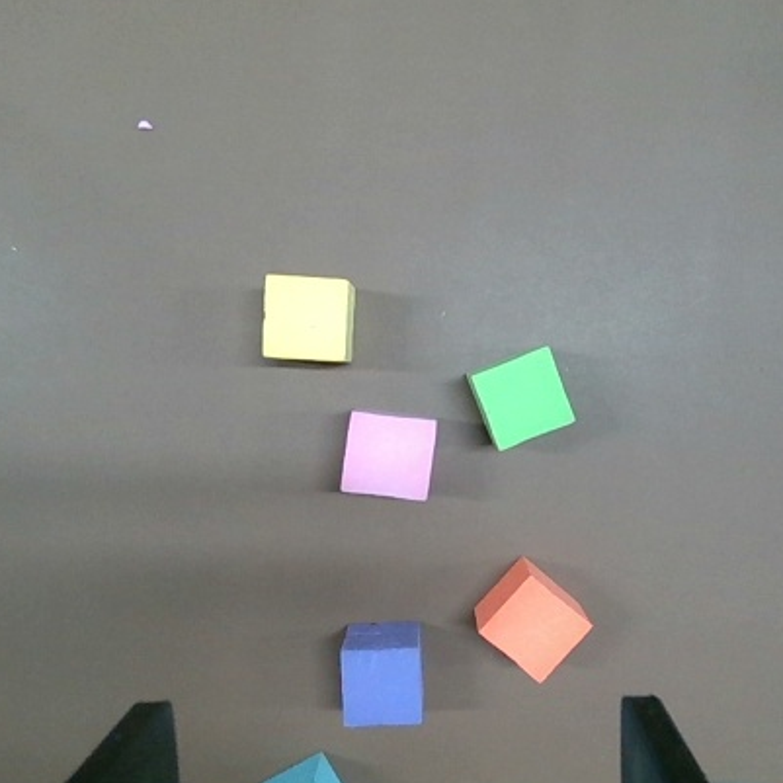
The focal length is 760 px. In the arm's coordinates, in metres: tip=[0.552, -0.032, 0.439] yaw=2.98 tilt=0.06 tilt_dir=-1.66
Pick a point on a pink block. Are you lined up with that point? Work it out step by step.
Pink block: pixel (391, 450)
Going straight down, the gripper lands at: (432, 483)
Gap right in the image ≈ -0.028 m
Gap up in the image ≈ 0.025 m
Image right, in the arm's axes = (cos(yaw), sin(yaw)) = (cos(2.98), sin(2.98)) = (-0.987, 0.161)
Image up, in the arm's axes = (-sin(yaw), cos(yaw)) = (-0.161, -0.987)
Move = gap right · image right + gap up · image up = -0.028 · (-0.987, 0.161) + 0.025 · (-0.161, -0.987) = (0.024, -0.029) m
New position = tip + move = (0.552, -0.032) + (0.024, -0.029) = (0.576, -0.061) m
Length of the move = √(0.024² + (-0.029)²) = 0.038 m
Lined up (within 0.02 m)? 0.038 ≥ 0.02, so no
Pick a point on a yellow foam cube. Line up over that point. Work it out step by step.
Yellow foam cube: pixel (309, 311)
Going straight down, the gripper lands at: (432, 483)
Gap right in the image ≈ -0.083 m
Gap up in the image ≈ 0.123 m
Image right, in the arm's axes = (cos(yaw), sin(yaw)) = (cos(2.98), sin(2.98)) = (-0.987, 0.161)
Image up, in the arm's axes = (-sin(yaw), cos(yaw)) = (-0.161, -0.987)
Move = gap right · image right + gap up · image up = -0.083 · (-0.987, 0.161) + 0.123 · (-0.161, -0.987) = (0.062, -0.135) m
New position = tip + move = (0.552, -0.032) + (0.062, -0.135) = (0.614, -0.167) m
Length of the move = √(0.062² + (-0.135)²) = 0.149 m
Lined up already (within 0.02 m)? 0.149 ≥ 0.02, so no
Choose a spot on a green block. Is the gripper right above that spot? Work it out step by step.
Green block: pixel (520, 395)
Going straight down, the gripper lands at: (432, 483)
Gap right in the image ≈ 0.065 m
Gap up in the image ≈ 0.062 m
Image right, in the arm's axes = (cos(yaw), sin(yaw)) = (cos(2.98), sin(2.98)) = (-0.987, 0.161)
Image up, in the arm's axes = (-sin(yaw), cos(yaw)) = (-0.161, -0.987)
Move = gap right · image right + gap up · image up = 0.065 · (-0.987, 0.161) + 0.062 · (-0.161, -0.987) = (-0.074, -0.051) m
New position = tip + move = (0.552, -0.032) + (-0.074, -0.051) = (0.478, -0.083) m
Length of the move = √((-0.074)² + (-0.051)²) = 0.090 m
Lined up (within 0.02 m)? 0.090 ≥ 0.02, so no
